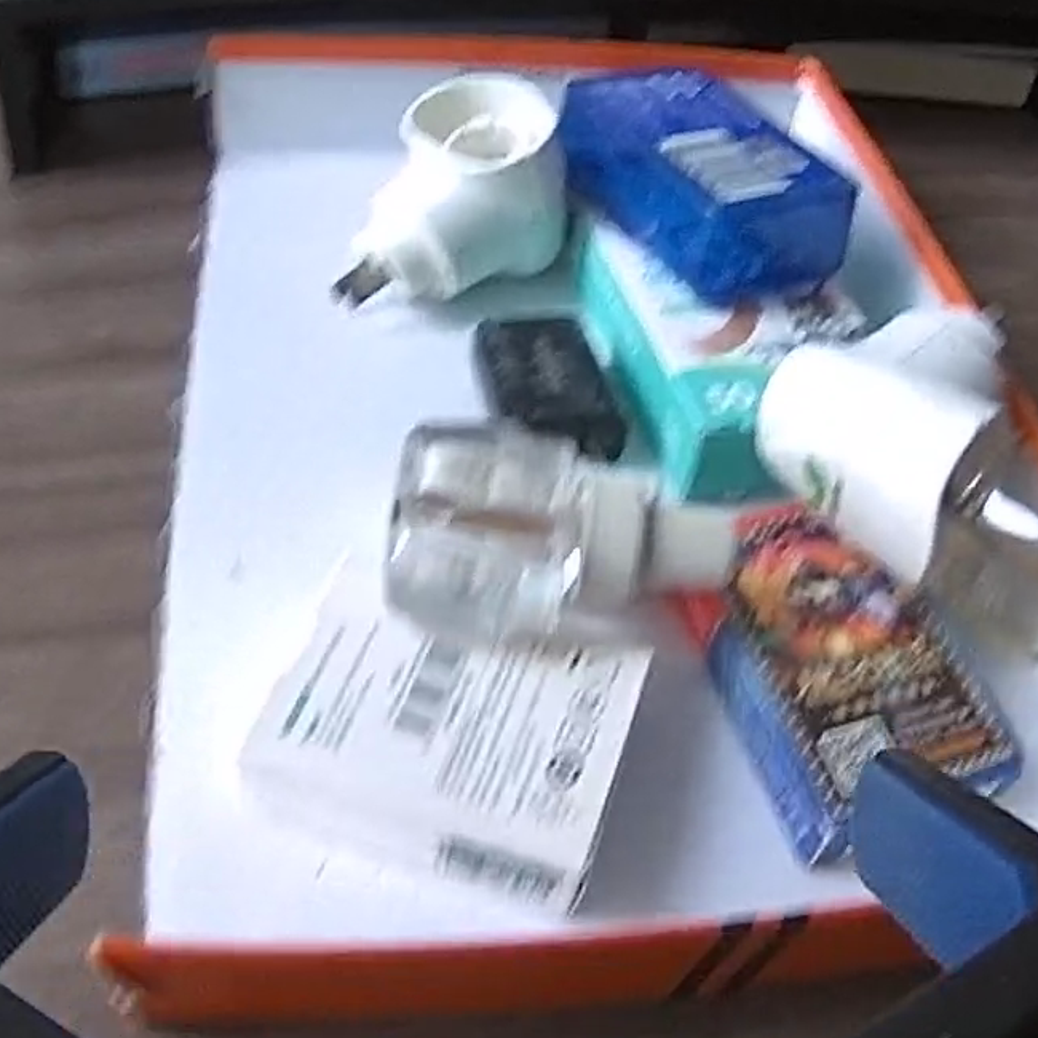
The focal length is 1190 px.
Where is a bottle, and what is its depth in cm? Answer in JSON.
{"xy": [518, 535], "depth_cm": 25.4}
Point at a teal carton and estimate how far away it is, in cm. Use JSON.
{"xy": [695, 363], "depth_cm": 32.5}
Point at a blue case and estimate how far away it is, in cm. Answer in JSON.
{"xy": [748, 219], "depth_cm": 32.5}
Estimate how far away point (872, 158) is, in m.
0.382
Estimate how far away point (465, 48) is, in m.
0.417
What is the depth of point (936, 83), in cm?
51.6
